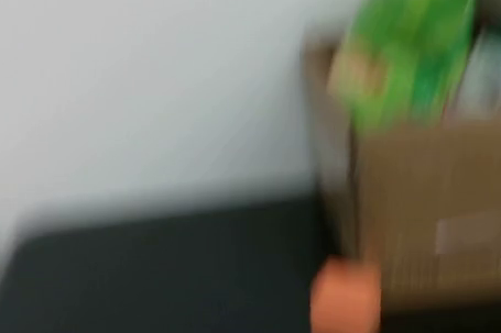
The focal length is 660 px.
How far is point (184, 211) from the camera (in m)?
0.575
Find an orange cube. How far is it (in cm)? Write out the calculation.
Location: (344, 306)
Endpoints: (311, 311), (380, 311)
Size in pixels = 380 - 311 = 69 px
True size ≈ 4.5 cm
Distance from the camera = focal length × true size / size in pixels = 660 × 4.5 / 69 = 43.0 cm
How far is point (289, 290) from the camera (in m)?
0.465
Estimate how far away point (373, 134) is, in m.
0.399
